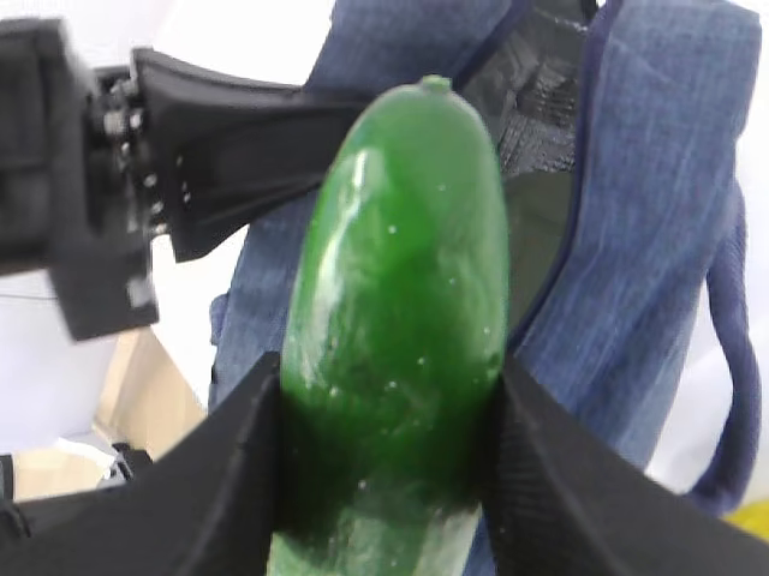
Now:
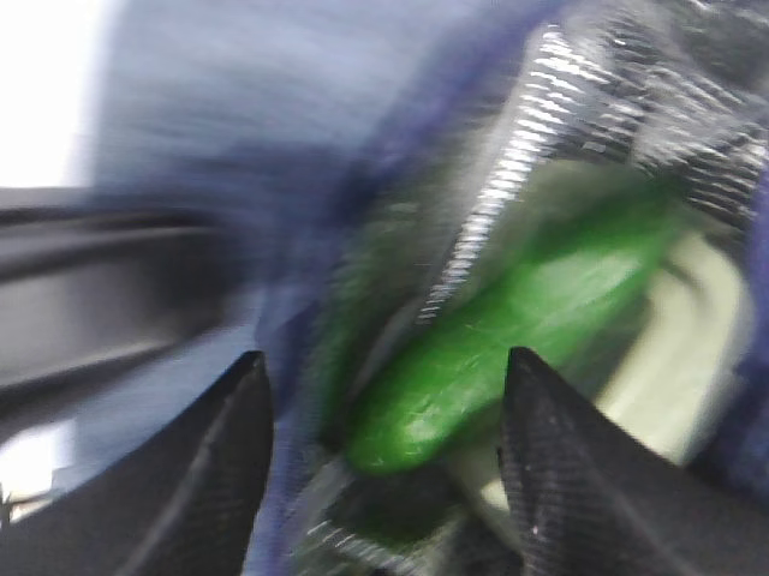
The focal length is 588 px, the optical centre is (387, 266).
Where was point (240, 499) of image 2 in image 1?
on the gripper
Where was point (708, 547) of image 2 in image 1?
on the gripper
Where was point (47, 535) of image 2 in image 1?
on the gripper
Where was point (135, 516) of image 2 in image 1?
on the gripper
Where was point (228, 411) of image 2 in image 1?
on the gripper
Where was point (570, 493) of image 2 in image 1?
on the gripper
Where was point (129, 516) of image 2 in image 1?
on the gripper
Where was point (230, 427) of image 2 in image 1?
on the gripper
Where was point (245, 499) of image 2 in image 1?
on the gripper
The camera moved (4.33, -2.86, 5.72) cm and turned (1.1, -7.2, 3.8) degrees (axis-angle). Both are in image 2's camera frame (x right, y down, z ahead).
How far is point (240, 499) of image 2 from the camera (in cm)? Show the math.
In image 1: it moves with the camera, so can't triangulate
Depth by eye ≈ 9.9 cm
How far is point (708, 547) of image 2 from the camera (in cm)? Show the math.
In image 1: it moves with the camera, so can't triangulate
Depth by eye ≈ 5.9 cm
